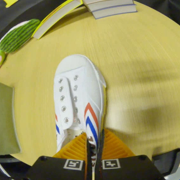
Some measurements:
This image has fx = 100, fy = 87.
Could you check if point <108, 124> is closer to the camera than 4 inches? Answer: no
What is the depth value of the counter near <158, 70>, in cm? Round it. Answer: 17 centimetres
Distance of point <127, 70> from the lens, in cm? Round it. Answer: 19 centimetres
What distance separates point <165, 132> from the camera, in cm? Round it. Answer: 13 centimetres
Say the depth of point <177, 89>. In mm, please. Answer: 146 millimetres
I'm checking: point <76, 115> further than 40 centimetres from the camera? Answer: no
